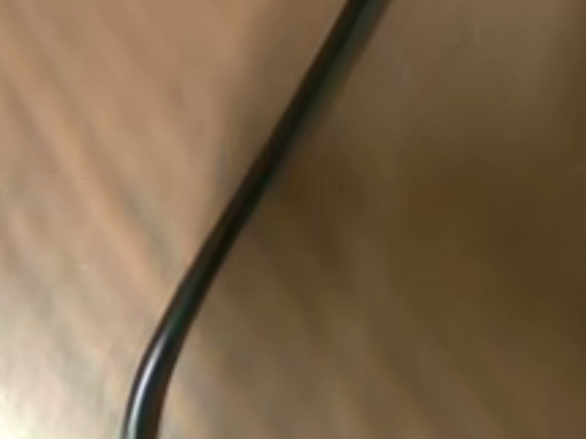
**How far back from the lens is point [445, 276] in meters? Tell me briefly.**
Approximately 0.182 metres.

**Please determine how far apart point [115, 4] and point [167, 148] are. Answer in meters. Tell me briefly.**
About 0.030 metres apart.

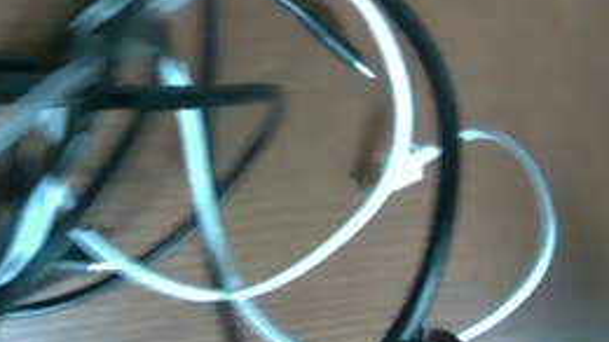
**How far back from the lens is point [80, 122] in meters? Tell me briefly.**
Approximately 0.229 metres.

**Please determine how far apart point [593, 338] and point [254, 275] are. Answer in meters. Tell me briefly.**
About 0.195 metres apart.

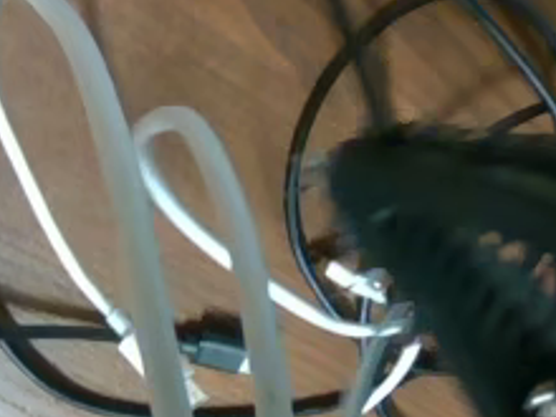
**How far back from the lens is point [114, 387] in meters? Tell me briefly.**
Approximately 0.279 metres.

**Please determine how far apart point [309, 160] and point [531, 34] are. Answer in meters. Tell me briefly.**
About 0.099 metres apart.

